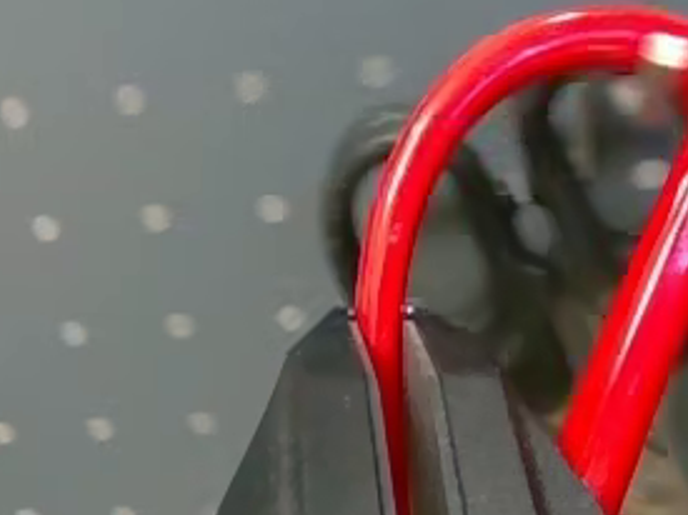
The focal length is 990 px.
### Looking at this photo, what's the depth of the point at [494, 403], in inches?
approximately 4.1 in

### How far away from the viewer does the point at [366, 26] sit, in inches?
approximately 7.6 in

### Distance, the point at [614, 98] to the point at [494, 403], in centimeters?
approximately 10.0 cm

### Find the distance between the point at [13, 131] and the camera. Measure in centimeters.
approximately 21.1 cm

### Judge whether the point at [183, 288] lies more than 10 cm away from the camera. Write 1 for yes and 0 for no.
1

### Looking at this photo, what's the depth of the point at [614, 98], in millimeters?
approximately 186 mm

